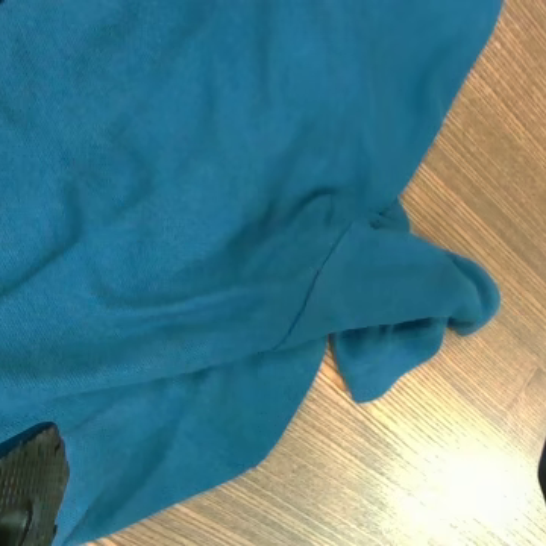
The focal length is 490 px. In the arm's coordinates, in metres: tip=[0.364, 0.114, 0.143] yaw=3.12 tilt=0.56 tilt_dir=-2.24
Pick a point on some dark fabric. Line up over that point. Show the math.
Dark fabric: at (119, 167)
Spot straight below the gripper: (203, 348)
Error right in the picture ≈ -0.034 m
Error up in the picture ≈ 0.075 m
Picture right, in the arm's axes = (cos(yaw), sin(yaw)) = (cos(3.12), sin(3.12)) = (-1.000, 0.022)
Picture up, in the arm's axes = (-sin(yaw), cos(yaw)) = (-0.022, -1.000)
Move = error right × picture right + error up × picture up = -0.034 × (-1.000, 0.022) + 0.075 × (-0.022, -1.000) = (0.032, -0.076) m
Goal = tip + move = (0.364, 0.114) + (0.032, -0.076) = (0.396, 0.038) m
Distance to move = √(0.032² + (-0.076)²) = 0.082 m
Lined up before the move (within 0.02 m)? 0.082 ≥ 0.02, so no
